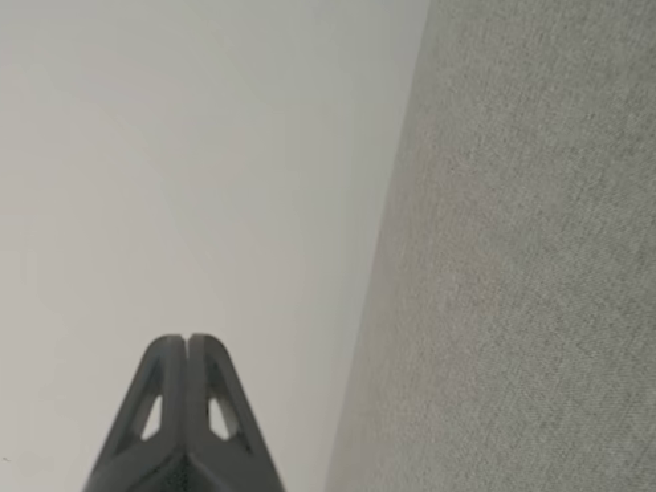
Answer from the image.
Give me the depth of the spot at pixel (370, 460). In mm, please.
Roughly 407mm.

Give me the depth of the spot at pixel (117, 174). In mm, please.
Roughly 583mm.

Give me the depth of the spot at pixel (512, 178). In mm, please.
Roughly 250mm.

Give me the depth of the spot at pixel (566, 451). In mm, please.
Roughly 218mm.

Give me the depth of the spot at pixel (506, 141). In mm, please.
Roughly 254mm.

